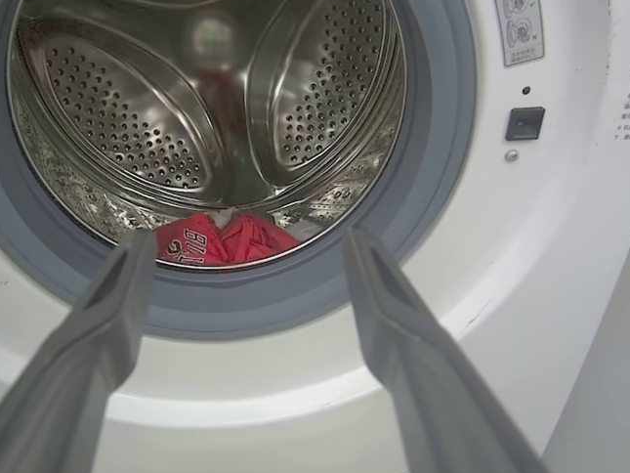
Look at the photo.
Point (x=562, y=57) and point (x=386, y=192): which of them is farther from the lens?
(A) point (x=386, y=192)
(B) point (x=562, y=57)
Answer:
(A)
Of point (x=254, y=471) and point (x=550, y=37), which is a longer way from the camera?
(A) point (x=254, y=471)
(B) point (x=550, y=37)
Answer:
(A)
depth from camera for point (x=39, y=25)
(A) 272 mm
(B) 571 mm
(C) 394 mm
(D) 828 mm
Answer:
(B)
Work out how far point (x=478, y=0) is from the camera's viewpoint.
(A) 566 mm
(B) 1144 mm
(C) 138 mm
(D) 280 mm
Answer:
(D)
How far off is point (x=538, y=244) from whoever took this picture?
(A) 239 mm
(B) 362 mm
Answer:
(B)
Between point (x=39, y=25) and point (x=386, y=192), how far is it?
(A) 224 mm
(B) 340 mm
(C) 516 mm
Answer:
(C)
